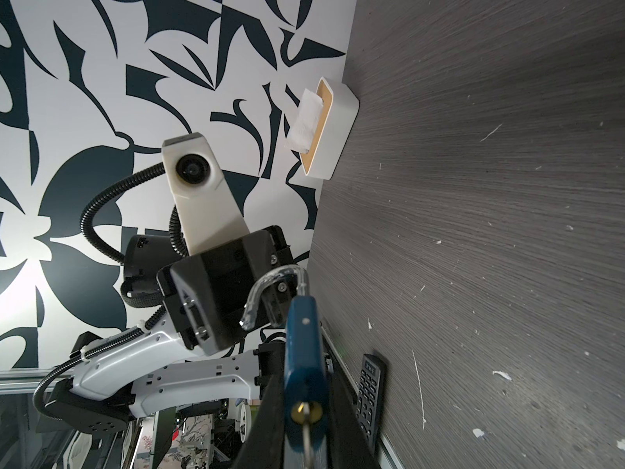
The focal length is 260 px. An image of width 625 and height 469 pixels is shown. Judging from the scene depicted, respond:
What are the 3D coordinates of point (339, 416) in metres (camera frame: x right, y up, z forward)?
(0.007, -0.045, 0.069)

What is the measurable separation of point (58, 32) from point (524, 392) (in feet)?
2.849

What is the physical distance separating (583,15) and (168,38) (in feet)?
2.181

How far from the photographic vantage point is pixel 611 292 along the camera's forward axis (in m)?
0.179

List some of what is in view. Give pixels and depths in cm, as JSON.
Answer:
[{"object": "blue padlock", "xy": [304, 345], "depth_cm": 8.2}, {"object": "key", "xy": [307, 432], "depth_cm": 6.6}]

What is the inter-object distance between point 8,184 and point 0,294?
236 mm

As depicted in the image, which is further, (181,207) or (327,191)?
(327,191)

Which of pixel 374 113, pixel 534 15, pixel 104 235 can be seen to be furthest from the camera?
pixel 104 235

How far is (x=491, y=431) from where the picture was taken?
0.775ft

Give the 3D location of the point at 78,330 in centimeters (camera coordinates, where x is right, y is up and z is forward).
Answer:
(-58.2, -22.3, 63.4)

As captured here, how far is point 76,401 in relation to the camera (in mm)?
329

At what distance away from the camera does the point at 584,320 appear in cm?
18.9

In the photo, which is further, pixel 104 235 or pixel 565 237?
pixel 104 235

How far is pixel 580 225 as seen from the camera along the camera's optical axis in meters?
0.198

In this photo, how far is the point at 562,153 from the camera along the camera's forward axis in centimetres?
21.3

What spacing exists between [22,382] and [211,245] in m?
0.823

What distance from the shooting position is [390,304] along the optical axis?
38.4cm

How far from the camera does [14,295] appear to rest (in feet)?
1.872
